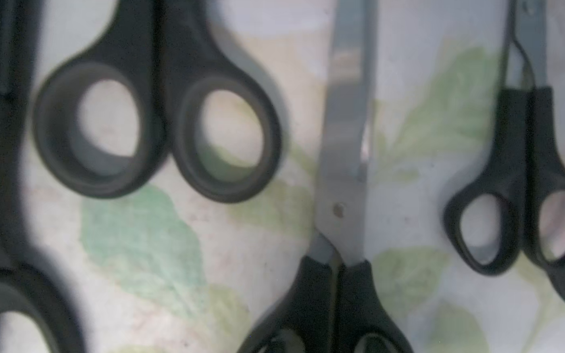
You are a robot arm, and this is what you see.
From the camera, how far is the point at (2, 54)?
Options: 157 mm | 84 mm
84 mm
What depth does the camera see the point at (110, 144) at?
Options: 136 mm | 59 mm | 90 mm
90 mm
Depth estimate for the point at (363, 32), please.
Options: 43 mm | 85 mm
85 mm
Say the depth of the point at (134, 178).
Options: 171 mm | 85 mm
85 mm
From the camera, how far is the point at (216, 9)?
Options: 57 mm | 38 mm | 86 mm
86 mm
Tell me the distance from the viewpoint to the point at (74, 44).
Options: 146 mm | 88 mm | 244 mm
88 mm
